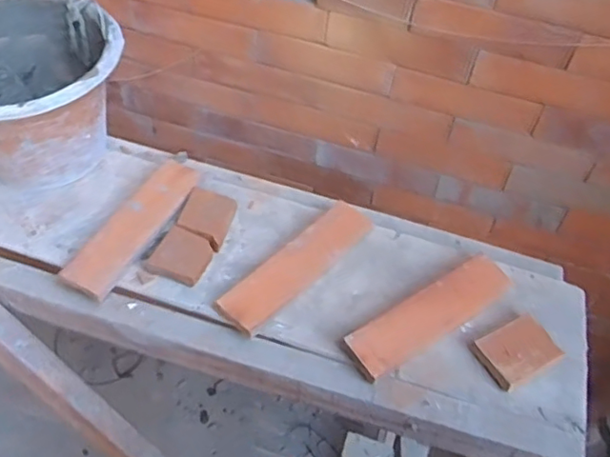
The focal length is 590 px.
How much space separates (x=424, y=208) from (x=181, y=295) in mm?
567

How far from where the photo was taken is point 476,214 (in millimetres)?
1076

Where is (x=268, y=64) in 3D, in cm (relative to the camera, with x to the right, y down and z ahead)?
(-6.3, -28.2, 100.7)

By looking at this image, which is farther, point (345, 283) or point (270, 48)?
point (270, 48)

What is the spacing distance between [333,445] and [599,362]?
2.320 ft

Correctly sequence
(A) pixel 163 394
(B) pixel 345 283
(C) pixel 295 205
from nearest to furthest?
1. (B) pixel 345 283
2. (C) pixel 295 205
3. (A) pixel 163 394

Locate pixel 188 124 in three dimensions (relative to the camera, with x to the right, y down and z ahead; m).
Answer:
(-0.230, -0.206, 1.160)

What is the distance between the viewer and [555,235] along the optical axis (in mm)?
1073

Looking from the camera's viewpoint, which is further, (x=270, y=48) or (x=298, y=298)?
(x=270, y=48)

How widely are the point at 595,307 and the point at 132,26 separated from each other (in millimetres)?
1046

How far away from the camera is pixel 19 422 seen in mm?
1499

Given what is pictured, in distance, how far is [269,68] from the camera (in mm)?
1011

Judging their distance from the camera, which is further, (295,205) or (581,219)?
(581,219)

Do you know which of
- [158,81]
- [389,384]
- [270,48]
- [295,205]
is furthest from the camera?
[158,81]

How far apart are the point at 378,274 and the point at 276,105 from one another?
44.9 cm

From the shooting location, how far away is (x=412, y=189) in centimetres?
109.2

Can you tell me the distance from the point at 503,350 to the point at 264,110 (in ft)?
2.031

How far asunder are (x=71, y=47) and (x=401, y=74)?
489mm

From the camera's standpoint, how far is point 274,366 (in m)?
0.653

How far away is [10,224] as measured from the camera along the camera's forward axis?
73.9cm

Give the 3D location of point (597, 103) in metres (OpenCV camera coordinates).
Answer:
(0.427, -0.183, 0.859)

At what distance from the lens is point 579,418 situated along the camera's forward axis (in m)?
0.634

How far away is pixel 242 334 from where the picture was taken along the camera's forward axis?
0.668 metres
